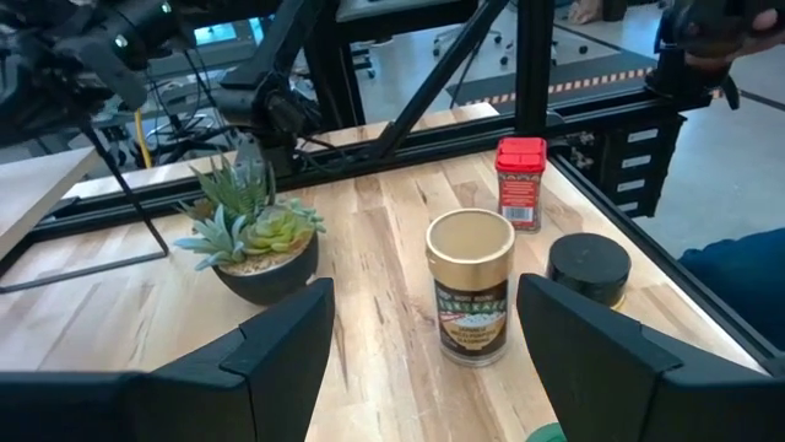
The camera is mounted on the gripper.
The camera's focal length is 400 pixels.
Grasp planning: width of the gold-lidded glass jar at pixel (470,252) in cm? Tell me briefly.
Probably around 4.9 centimeters.
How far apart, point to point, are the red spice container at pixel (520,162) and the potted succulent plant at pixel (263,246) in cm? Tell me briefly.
Just about 25.3 centimeters.
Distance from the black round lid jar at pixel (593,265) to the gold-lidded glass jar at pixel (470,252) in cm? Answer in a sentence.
It comes to 8.4 centimeters.
